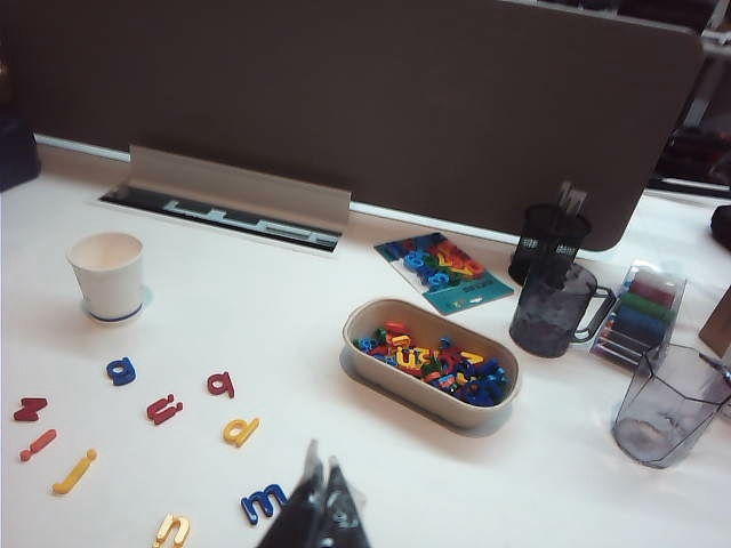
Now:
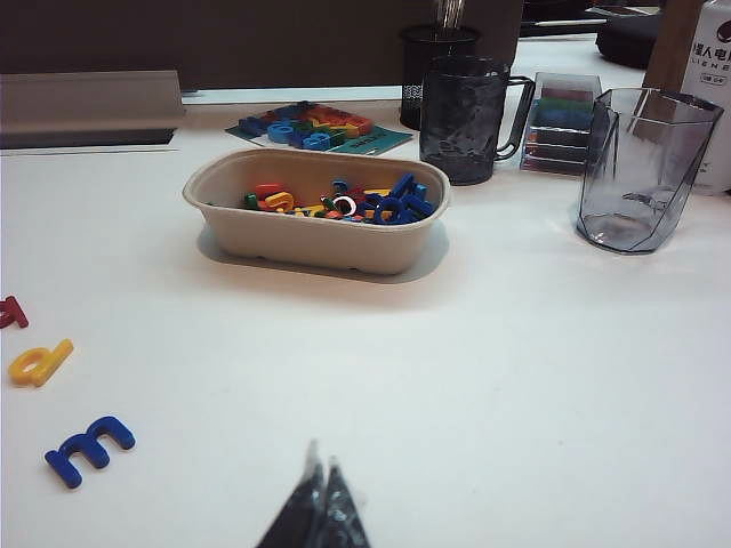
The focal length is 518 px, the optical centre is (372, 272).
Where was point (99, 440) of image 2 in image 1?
[269, 497]
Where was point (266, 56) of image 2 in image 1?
[418, 193]
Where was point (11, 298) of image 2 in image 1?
[226, 373]
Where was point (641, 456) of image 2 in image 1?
out of view
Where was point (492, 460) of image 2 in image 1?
out of view
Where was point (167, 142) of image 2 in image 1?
[331, 250]
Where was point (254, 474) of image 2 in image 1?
out of view
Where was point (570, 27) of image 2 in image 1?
[694, 190]
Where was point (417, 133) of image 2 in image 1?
[518, 291]
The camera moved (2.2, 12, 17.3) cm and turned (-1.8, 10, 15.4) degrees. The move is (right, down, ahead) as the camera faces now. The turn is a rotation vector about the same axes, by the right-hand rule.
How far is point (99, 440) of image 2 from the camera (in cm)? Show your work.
Match in image 1: (269, 497)
Lens distortion: small
With the camera's turn undone = (269, 497) rotated by (1.8, -10, -15.4) degrees = (239, 519)
Disparity in x = 239 - 99 = 140 px
Pixels from centre = 239 - 372 = -133 px
Depth = (focal length * move right - pixels from centre * move ahead) / disparity = (518 * 2.2 - (-133) * 17.3) / 140 = (1139.6 - (-2300.9)) / 140 = 3440.5 / 140 = 24.6 cm
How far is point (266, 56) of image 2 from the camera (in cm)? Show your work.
Match in image 1: (418, 193)
Lens distortion: small
With the camera's turn undone = (418, 193) rotated by (1.8, -10, -15.4) degrees = (303, 179)
Disparity in y = 179 - 56 = 123 px
Pixels from centre = 179 - 272 = -93 px
Depth = (focal length * move down - pixels from centre * move ahead) / disparity = (518 * 12 - (-93) * 17.3) / 123 = (6216 - (-1608.9)) / 123 = 7824.9 / 123 = 63.6 cm
